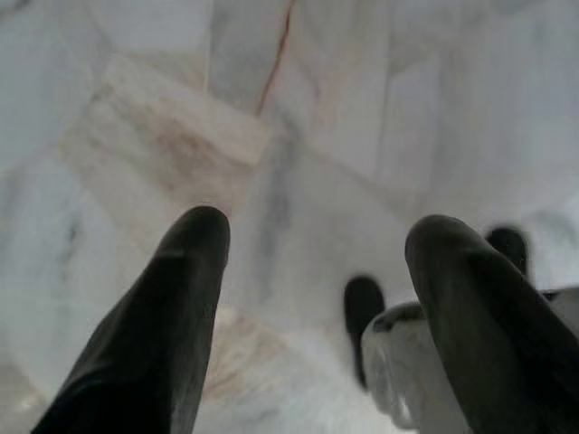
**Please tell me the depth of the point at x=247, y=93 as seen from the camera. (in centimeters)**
65.2

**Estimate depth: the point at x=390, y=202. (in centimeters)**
63.7

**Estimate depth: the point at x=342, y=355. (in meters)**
0.635

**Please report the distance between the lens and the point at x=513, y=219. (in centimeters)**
62.8

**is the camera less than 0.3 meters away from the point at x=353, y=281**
No

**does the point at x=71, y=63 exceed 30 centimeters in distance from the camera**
Yes

